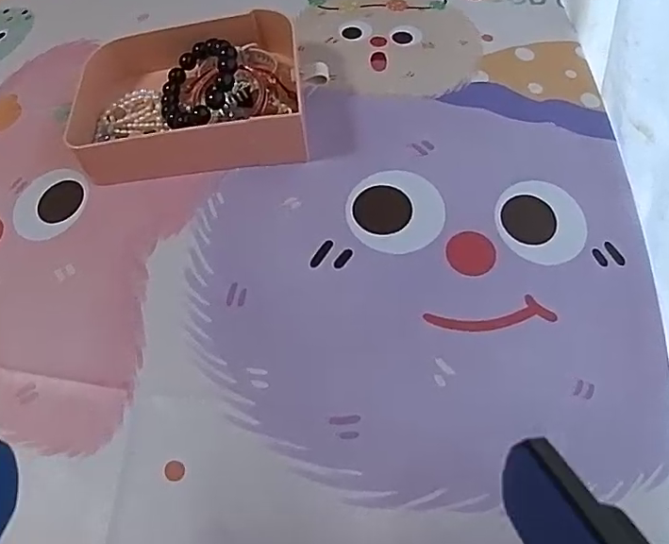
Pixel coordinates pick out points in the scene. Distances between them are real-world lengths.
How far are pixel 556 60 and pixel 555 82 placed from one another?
0.029 metres

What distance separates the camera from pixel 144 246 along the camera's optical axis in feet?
1.270

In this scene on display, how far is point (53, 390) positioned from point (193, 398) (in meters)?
0.098

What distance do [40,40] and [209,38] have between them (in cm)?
23.1

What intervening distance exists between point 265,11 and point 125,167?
171 mm

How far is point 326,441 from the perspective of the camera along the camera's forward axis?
31.7 centimetres

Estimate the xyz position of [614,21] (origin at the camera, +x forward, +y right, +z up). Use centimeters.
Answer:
(37.3, 21.9, 18.7)

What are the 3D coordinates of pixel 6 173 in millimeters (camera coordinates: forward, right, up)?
(435, -281, 87)

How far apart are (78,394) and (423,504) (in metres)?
0.221

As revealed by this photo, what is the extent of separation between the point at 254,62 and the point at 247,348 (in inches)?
9.55

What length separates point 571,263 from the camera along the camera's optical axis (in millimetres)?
362

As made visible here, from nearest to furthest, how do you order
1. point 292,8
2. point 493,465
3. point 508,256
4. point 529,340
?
point 493,465, point 529,340, point 508,256, point 292,8

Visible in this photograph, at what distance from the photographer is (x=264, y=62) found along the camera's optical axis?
453mm

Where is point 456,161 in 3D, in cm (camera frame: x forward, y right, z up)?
(40.7, 8.9, 7.9)

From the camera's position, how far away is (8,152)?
447 millimetres

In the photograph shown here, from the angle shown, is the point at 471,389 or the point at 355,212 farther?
the point at 355,212

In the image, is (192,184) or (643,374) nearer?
(643,374)

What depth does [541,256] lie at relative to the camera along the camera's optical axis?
0.366m

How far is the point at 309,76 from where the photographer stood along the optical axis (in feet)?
1.481

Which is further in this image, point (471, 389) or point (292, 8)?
point (292, 8)

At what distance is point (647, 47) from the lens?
31.9 centimetres

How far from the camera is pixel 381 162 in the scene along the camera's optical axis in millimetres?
410

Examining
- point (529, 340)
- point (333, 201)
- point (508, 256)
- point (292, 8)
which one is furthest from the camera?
point (292, 8)
